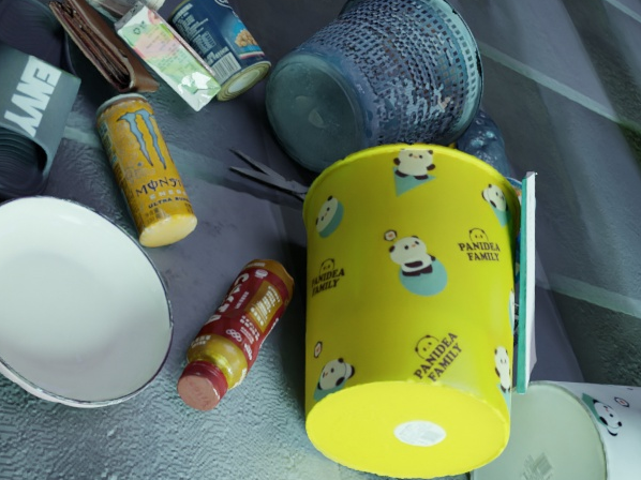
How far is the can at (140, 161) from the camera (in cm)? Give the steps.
Endpoints: (116, 95), (173, 244)
Real span ≈ 15.3 cm
Apparent span = √((173 - 116)² + (244 - 95)²) = 160 px
Focal length ≈ 980 px
Distance from the camera = focal length · real span / apparent span = 980 · 15.3 / 160 = 93.7 cm
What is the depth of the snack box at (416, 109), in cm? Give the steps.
Endpoints: (375, 107), (457, 107)
Real span ≈ 11.5 cm
Apparent span = 457 - 375 = 82 px
Distance from the camera = focal length · real span / apparent span = 980 · 11.5 / 82 = 137.4 cm
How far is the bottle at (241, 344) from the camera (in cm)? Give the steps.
Endpoints: (279, 262), (188, 406)
Real span ≈ 15.6 cm
Apparent span = √((279 - 188)² + (406 - 262)²) = 170 px
Distance from the camera = focal length · real span / apparent span = 980 · 15.6 / 170 = 89.9 cm
